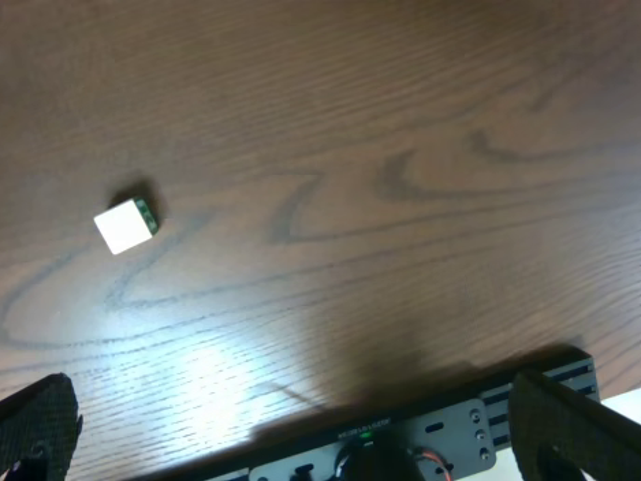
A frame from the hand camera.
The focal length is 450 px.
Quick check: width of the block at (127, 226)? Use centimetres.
Best guess: 3.6 centimetres.
